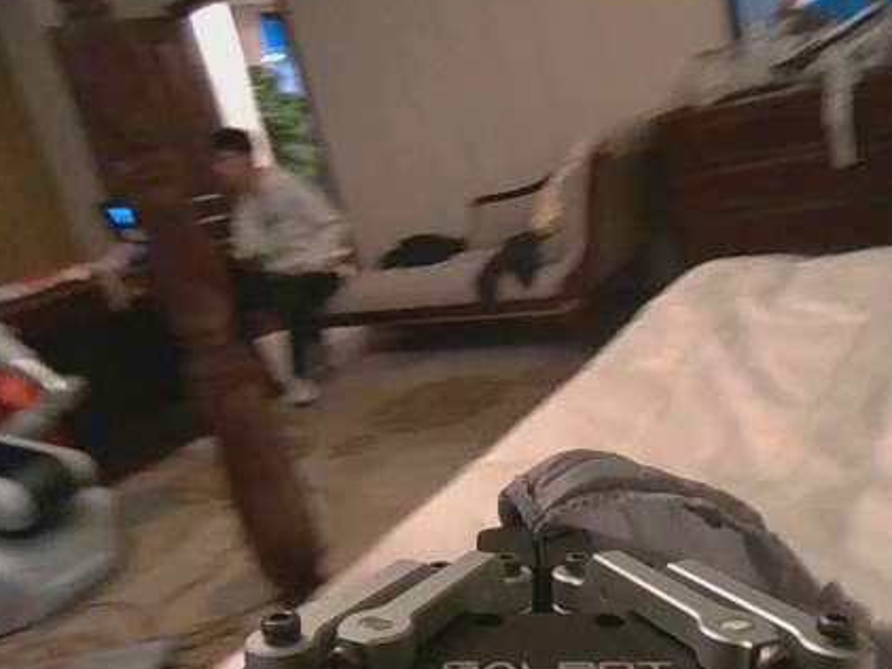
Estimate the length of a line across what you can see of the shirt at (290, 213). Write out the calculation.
Actual size ~ 45.9 cm
Opposite edges: (290, 174), (290, 272)
Apparent size = 272 - 174 = 98 px
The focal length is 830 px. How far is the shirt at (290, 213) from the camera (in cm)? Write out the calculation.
Distance from the camera = focal length * actual size / apparent size = 830 * 45.9 / 98 = 388.7 cm
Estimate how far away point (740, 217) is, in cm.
320.0
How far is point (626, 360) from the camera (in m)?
1.366
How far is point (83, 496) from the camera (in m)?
2.444
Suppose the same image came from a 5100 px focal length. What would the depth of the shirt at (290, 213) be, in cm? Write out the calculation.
Distance from the camera = focal length * actual size / apparent size = 5100 * 45.9 / 98 = 2388.7 cm
